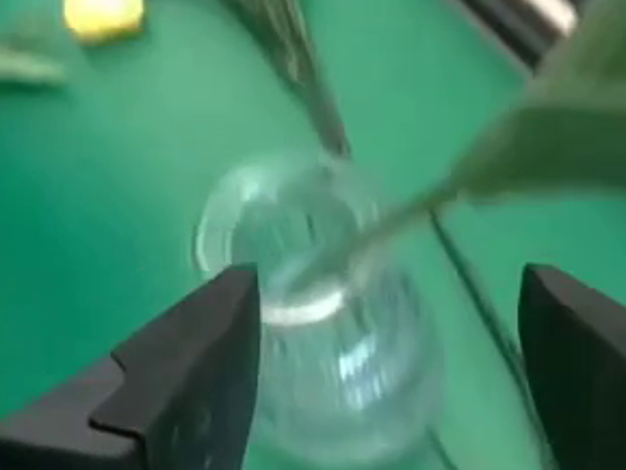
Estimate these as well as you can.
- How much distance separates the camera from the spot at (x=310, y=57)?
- 38.3 centimeters.
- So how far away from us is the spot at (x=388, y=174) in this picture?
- 34.6 centimeters.
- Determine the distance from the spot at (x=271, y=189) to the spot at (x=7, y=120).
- 27.6 centimeters.
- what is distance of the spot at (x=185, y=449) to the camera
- 7.3 centimeters.
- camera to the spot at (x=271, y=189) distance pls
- 19.2 centimeters.
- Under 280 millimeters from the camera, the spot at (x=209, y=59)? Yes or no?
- No.
